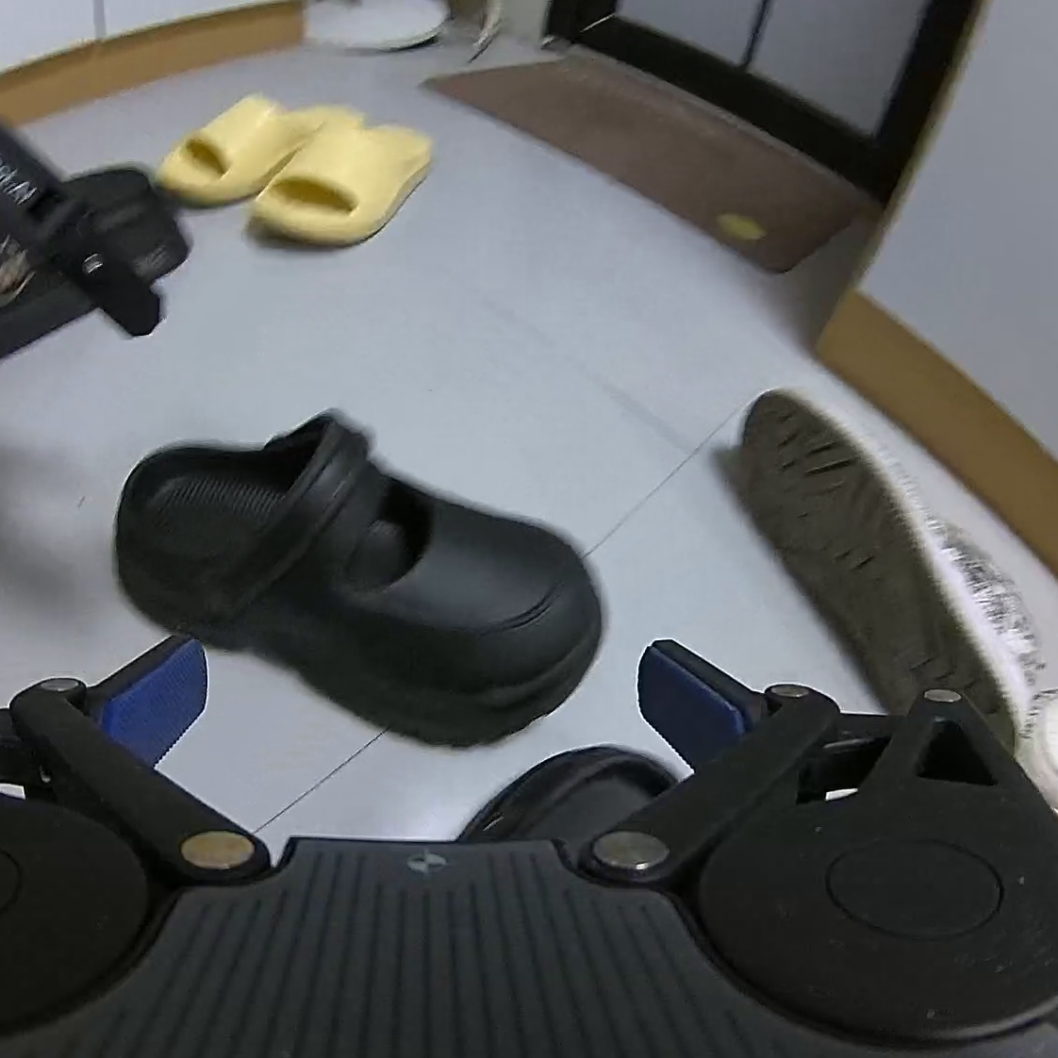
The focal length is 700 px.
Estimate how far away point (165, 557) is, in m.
0.321
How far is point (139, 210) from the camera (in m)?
0.556
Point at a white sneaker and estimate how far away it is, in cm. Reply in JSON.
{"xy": [919, 605], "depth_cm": 33.0}
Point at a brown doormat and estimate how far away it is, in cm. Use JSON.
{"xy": [757, 196], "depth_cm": 79.8}
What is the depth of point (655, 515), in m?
0.446
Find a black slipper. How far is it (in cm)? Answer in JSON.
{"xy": [448, 622], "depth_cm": 29.9}
